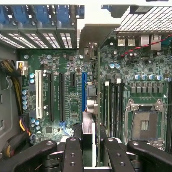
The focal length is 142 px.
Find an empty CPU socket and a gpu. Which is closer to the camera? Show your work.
Empty CPU socket: at (144, 124), depth: about 26.9 cm
Gpu: at (88, 134), depth: about 11.8 cm
Compare the depths: 11.8 < 26.9
Answer: gpu
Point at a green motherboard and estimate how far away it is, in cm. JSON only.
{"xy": [70, 71], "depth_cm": 25.9}
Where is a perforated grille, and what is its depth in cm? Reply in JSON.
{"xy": [152, 18], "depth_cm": 16.9}
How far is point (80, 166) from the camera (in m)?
0.073
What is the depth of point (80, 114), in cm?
26.5
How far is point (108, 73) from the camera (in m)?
0.260
